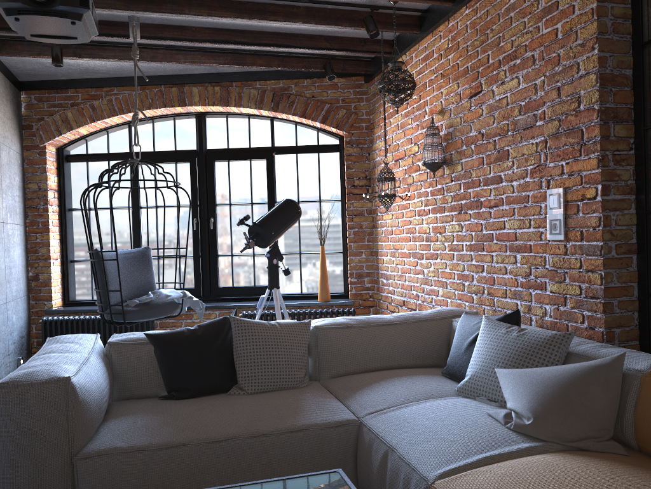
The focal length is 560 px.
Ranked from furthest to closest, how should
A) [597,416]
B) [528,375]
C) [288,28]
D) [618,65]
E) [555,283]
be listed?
[288,28] > [555,283] > [618,65] > [528,375] > [597,416]

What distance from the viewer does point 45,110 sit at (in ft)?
17.9

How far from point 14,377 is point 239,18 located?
270 cm

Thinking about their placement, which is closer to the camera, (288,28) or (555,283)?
(555,283)

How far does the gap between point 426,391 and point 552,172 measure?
1271 millimetres

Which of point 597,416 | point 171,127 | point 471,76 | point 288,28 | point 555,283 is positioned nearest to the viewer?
point 597,416

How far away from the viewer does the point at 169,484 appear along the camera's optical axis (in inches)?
83.6

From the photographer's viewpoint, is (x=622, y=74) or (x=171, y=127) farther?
(x=171, y=127)

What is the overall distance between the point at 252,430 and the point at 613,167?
6.43 ft

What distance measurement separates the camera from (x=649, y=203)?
8.30 ft

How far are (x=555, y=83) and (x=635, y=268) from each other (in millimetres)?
976

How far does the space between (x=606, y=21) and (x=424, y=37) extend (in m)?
1.76

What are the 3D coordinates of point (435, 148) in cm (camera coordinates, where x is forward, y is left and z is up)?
(386, -75, 69)

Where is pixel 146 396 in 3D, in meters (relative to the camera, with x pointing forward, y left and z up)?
(2.78, 0.88, -0.73)

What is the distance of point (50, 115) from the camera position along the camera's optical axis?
5.46 meters

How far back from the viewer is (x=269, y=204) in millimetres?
5662

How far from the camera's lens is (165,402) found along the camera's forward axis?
8.49 feet

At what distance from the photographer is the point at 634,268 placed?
8.50 feet

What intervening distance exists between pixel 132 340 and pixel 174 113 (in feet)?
11.0

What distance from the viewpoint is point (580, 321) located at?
2.69 m

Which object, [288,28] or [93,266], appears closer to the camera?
[93,266]

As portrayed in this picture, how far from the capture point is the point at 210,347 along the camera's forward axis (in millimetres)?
2714

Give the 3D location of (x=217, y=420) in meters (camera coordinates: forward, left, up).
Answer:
(2.32, 0.45, -0.71)
